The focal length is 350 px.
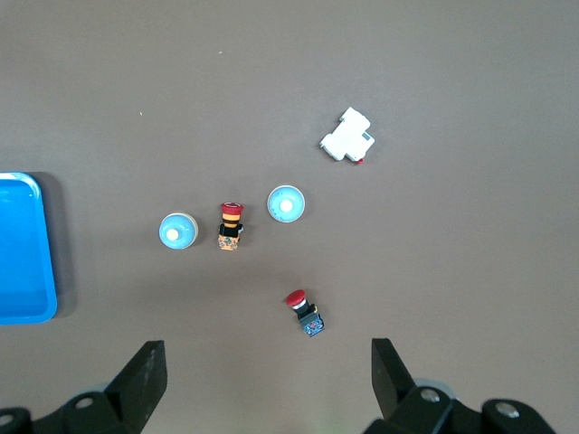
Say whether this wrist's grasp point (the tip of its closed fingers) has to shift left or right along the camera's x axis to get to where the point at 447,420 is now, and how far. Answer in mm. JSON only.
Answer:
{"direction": "right", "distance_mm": 54}

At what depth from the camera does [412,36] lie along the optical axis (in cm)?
56.8

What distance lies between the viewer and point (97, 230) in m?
0.61

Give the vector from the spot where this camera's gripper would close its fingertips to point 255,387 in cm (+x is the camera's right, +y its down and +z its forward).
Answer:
(-5.8, 26.0, 49.5)

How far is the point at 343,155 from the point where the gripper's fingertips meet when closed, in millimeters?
440

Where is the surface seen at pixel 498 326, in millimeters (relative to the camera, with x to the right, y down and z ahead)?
(383, 201, 642)

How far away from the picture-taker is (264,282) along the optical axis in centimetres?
62.9

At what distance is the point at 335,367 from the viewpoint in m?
0.65

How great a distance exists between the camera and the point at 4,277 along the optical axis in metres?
0.62

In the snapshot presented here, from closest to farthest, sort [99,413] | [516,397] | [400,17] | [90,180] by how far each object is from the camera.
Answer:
[99,413], [400,17], [90,180], [516,397]

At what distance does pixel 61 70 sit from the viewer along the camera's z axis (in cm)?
57.5

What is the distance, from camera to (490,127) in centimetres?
58.9

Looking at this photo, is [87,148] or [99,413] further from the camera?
[87,148]

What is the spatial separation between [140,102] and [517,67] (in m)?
0.63

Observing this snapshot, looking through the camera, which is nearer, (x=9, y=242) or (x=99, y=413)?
(x=99, y=413)

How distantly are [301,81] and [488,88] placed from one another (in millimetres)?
311

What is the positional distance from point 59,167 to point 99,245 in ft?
0.49

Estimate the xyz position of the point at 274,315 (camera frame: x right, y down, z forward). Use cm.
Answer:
(-3.1, 17.6, 63.8)

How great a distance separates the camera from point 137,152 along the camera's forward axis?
0.59 m

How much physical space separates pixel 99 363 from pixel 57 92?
0.49 meters

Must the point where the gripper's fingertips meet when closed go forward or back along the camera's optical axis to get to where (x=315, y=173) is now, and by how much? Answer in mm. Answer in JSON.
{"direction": "forward", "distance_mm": 437}

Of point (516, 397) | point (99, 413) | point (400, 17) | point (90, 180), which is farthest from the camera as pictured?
point (516, 397)

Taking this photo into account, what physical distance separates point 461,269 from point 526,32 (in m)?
0.41

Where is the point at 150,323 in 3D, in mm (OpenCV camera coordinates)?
(-259, 193, 640)

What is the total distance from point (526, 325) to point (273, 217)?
1.671 feet

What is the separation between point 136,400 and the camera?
4.72 inches
